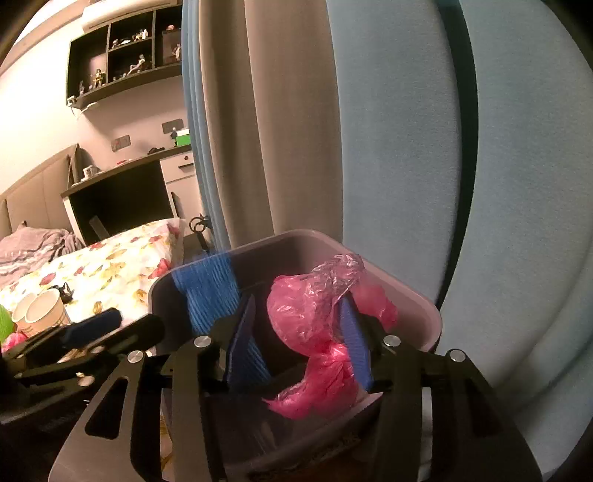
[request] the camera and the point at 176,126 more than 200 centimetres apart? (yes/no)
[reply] no
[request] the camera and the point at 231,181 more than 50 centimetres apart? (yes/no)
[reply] no
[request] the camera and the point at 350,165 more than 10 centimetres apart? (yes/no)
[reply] yes
